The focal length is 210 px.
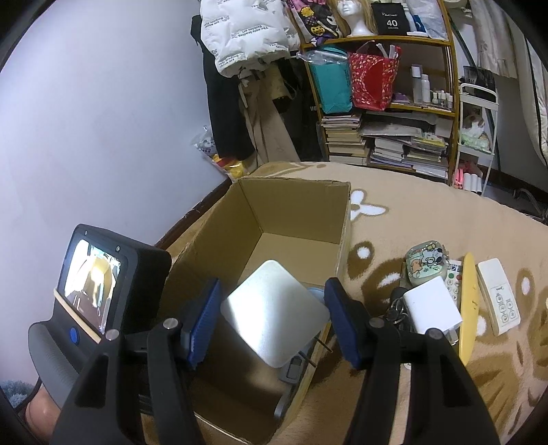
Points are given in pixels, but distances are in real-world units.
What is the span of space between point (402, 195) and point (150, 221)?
45.09 inches

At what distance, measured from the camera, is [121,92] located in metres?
0.659

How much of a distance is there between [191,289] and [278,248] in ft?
0.476

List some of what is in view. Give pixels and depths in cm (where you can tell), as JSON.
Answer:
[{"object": "white remote", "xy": [498, 297]}, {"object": "cartoon-printed tin", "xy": [426, 265], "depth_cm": 19.8}, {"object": "box", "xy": [295, 212], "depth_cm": 27.4}, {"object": "yellow strip", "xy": [469, 308]}, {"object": "silver square plate", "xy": [274, 308], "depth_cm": 10.7}, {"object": "white charger block", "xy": [431, 304], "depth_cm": 16.0}]

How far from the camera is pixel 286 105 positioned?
0.986m

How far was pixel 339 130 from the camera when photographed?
0.922 metres

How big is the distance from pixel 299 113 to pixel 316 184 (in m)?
0.993

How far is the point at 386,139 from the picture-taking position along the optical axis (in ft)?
2.782

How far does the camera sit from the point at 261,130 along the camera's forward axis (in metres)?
1.019

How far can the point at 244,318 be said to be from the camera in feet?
0.352

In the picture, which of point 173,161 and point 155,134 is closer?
point 155,134

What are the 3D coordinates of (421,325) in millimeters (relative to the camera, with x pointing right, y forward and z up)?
(146, 154, -96)

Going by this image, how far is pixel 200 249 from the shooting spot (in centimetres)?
22.3

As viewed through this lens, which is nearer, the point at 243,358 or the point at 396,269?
the point at 243,358

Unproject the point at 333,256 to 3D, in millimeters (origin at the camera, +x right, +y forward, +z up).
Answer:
(81, 279, -39)

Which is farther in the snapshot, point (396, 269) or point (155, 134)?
point (155, 134)

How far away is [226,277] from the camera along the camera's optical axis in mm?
270
